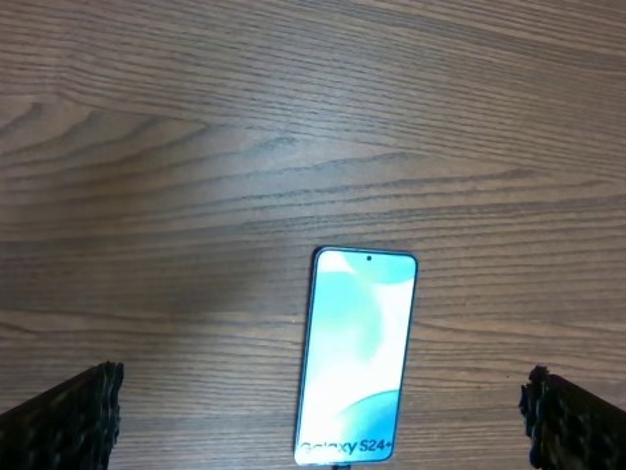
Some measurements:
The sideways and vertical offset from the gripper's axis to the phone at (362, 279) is 0.025 m to the right and 0.083 m down.
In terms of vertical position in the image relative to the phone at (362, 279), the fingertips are further down.
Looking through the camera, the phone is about 0.297 m away.
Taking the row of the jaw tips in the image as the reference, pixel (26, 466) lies below it.
